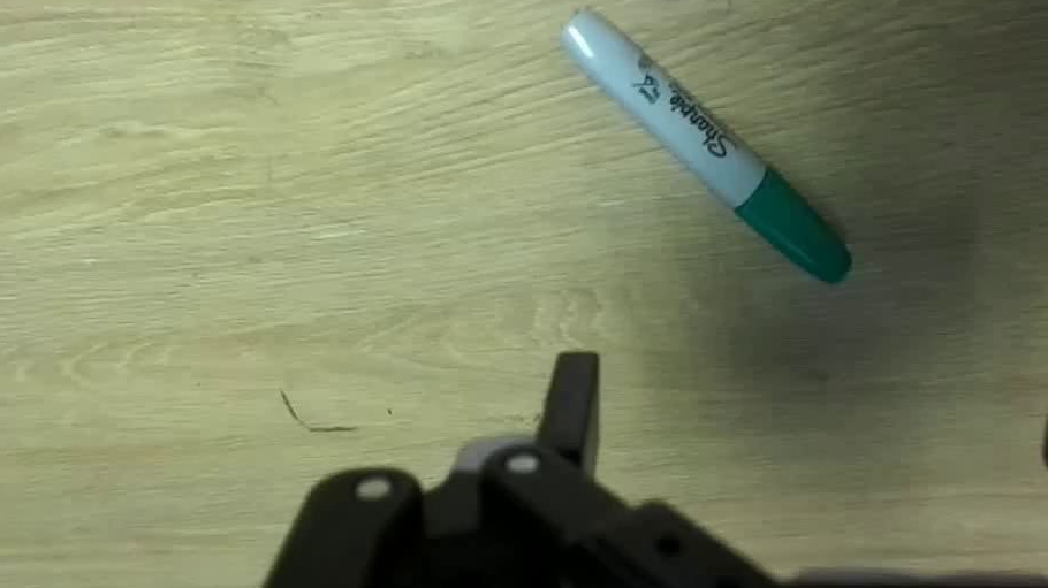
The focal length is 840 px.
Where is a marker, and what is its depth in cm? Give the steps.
Position in the image: (707, 146)
Opposite edges: (568, 22), (847, 275)
Apparent size = sqrt((847 - 568)^2 + (275 - 22)^2) = 377 px
Physical size: about 14.2 cm
Depth = focal length * physical size / apparent size = 840 * 14.2 / 377 = 31.6 cm
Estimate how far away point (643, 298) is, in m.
0.356
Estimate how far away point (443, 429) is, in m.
0.410
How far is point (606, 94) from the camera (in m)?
0.306
